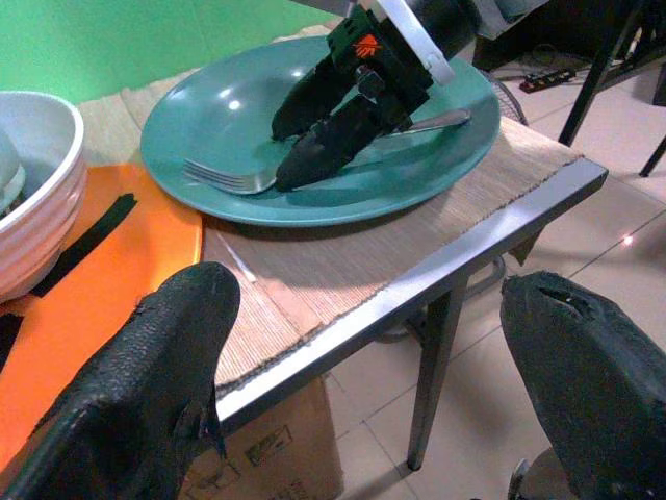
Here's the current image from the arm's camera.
Which one is more distant from the lens: the spot at (439, 467) or the spot at (420, 156)? Reply in plain English.
The farther one is the spot at (439, 467).

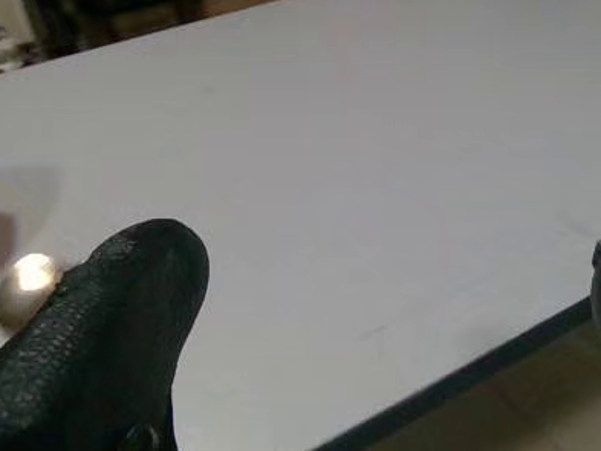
Which one is more distant from the lens: the spot at (64, 337) or the spot at (427, 142)? Reply in plain English.
The farther one is the spot at (427, 142).

